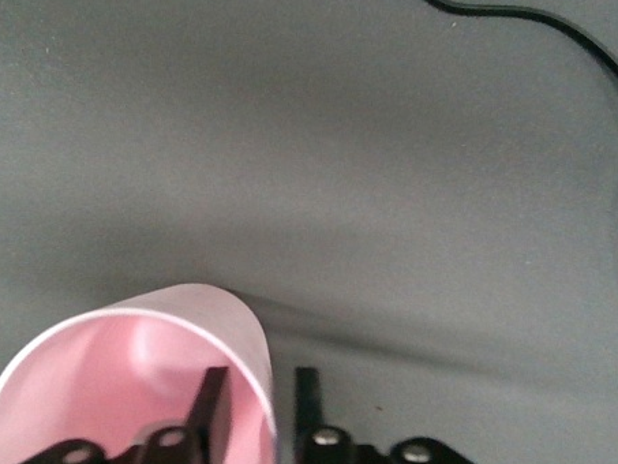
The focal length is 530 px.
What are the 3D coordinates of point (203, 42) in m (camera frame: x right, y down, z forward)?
(-0.041, -0.073, 0.201)

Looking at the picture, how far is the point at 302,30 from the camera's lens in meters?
0.20

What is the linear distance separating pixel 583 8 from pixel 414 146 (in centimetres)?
8.2

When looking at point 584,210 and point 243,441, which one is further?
point 584,210

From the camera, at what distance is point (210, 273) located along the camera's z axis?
0.21 metres

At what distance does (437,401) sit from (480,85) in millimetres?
125

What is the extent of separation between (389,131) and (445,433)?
0.12 meters

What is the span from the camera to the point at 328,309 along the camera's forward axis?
211 millimetres

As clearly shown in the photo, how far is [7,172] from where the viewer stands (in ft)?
0.67

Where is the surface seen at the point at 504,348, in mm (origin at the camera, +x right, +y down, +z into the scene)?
(77, 46, 212)

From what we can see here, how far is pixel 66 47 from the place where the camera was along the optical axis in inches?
7.91

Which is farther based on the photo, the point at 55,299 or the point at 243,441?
the point at 55,299

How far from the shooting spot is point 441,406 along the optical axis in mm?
214

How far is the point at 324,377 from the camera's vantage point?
8.40 inches

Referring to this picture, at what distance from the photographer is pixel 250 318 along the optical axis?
20.0 cm

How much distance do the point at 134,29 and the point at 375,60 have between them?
0.10 m

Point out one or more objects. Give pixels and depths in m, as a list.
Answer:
- pink cup (116, 396): 0.185 m
